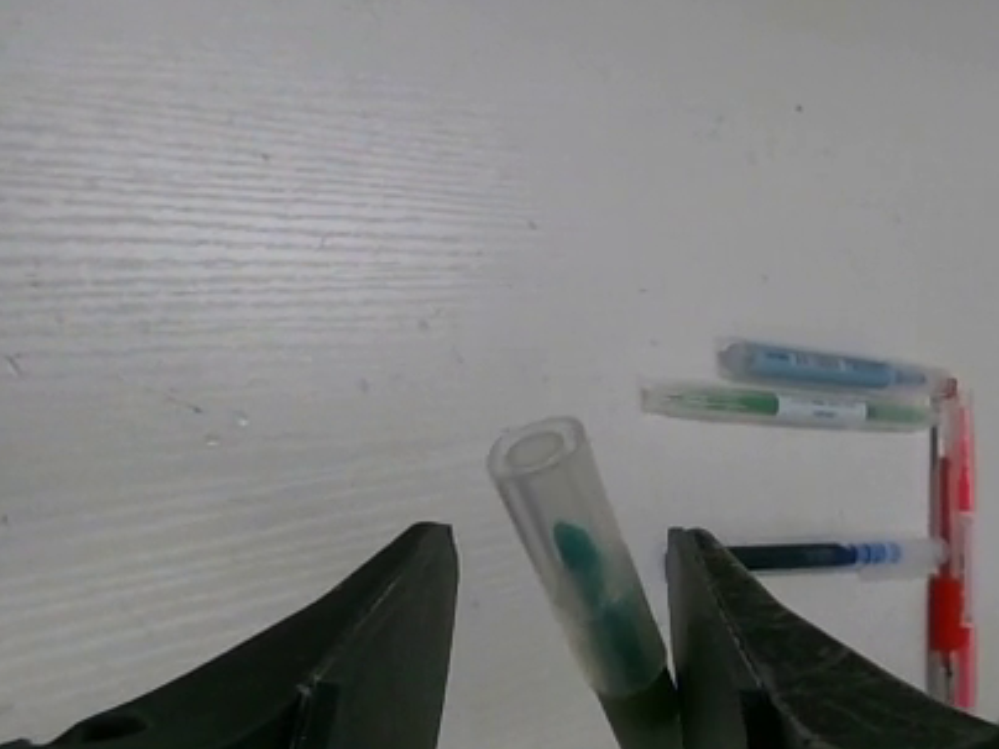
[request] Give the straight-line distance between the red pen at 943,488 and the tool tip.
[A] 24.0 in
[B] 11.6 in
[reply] [B]
